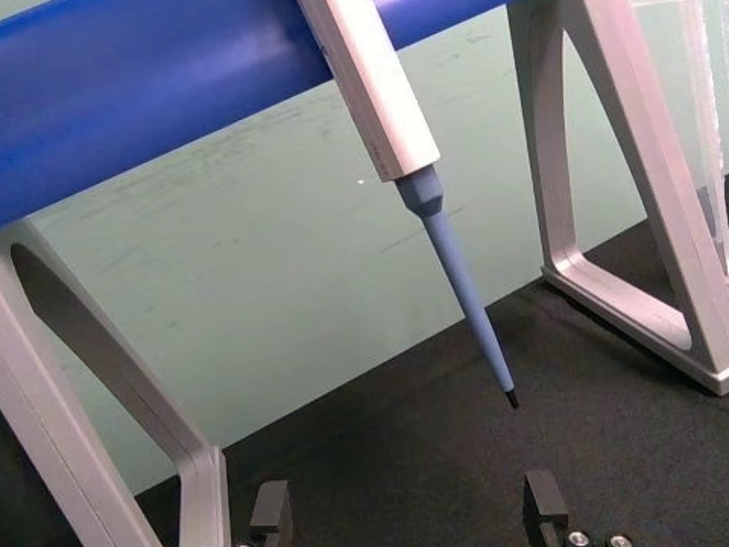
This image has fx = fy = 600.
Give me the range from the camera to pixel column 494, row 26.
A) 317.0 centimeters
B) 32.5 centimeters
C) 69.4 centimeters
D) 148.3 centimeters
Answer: C
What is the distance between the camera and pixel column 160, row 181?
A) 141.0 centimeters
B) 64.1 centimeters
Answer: B
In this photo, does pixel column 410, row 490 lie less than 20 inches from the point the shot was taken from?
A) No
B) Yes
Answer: B
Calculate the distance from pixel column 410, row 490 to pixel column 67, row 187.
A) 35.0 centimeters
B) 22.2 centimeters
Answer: B
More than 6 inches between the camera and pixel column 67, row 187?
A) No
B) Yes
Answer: B
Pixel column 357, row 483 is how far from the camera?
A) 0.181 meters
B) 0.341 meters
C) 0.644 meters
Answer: B
